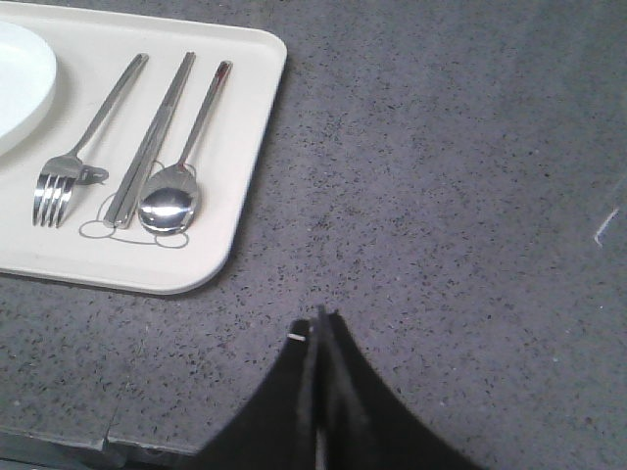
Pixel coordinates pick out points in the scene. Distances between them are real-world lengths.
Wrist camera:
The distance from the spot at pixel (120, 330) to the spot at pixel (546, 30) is 45.7 centimetres.
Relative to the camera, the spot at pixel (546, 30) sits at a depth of 46.7 centimetres.
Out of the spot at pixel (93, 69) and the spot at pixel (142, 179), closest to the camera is the spot at pixel (142, 179).
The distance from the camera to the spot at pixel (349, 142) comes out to 36.1 centimetres.
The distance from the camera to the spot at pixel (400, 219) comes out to 31.7 centimetres.
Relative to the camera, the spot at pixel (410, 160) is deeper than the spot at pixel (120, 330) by 8.7 centimetres.
